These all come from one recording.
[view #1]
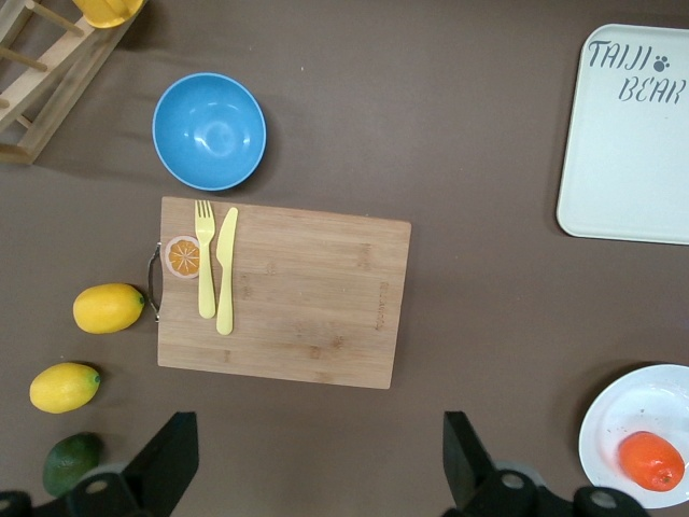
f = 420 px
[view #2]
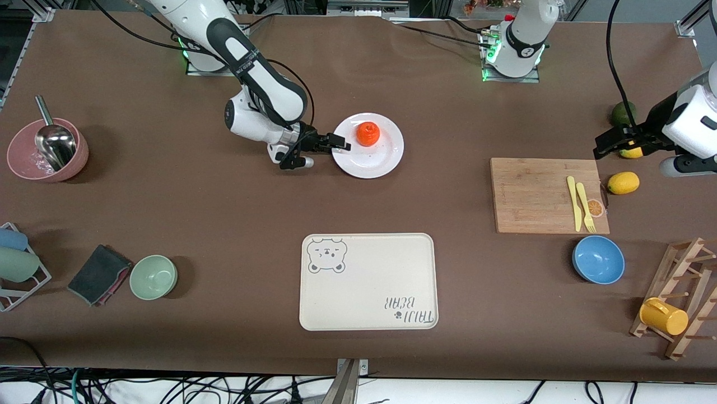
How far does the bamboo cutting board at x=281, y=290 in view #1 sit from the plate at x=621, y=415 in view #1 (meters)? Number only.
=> 0.532
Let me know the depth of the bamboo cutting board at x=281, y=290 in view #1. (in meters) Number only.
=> 0.570
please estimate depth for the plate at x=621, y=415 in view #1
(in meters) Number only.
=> 0.612
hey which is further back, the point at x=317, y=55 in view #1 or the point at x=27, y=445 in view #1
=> point at x=27, y=445 in view #1
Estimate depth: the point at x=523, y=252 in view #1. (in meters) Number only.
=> 0.575
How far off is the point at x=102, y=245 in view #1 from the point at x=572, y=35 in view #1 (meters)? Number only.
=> 0.682
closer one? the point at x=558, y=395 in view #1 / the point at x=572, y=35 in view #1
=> point at x=572, y=35 in view #1
